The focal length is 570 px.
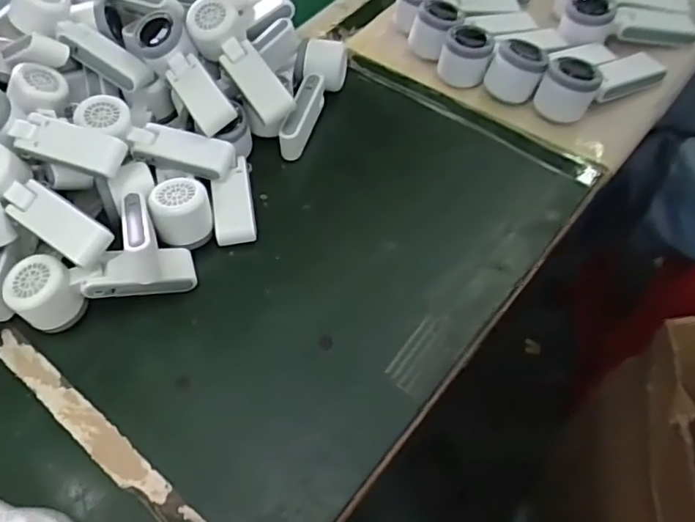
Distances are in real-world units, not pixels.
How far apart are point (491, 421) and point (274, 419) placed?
0.933m

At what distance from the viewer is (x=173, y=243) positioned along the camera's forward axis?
55.0 centimetres

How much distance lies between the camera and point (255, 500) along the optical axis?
0.446 m

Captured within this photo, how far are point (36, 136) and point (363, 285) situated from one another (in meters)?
0.345

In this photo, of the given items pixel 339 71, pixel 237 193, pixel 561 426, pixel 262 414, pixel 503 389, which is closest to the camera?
pixel 262 414

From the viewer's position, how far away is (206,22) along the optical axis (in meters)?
0.617

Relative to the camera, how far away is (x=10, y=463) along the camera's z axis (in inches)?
17.78

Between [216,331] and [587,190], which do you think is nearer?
[216,331]

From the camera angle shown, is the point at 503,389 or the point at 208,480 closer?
the point at 208,480

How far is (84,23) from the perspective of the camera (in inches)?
24.99

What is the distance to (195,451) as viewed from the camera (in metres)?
0.465

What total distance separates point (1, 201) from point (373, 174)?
0.370 m

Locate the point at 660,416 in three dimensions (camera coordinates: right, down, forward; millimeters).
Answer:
(351, 174, 675)

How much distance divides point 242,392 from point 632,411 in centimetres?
51.3

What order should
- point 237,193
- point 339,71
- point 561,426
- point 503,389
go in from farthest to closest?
point 503,389
point 561,426
point 339,71
point 237,193

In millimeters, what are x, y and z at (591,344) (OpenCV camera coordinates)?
(428, 147, 1049)

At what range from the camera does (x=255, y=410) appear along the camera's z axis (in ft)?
1.612

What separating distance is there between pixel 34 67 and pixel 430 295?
0.480m

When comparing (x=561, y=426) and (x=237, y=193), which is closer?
(x=237, y=193)

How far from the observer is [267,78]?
0.606 meters

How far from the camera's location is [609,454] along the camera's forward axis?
2.669ft

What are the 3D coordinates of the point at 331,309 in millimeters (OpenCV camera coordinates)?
(-16, 46, 554)

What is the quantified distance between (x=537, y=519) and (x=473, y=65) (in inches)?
33.34
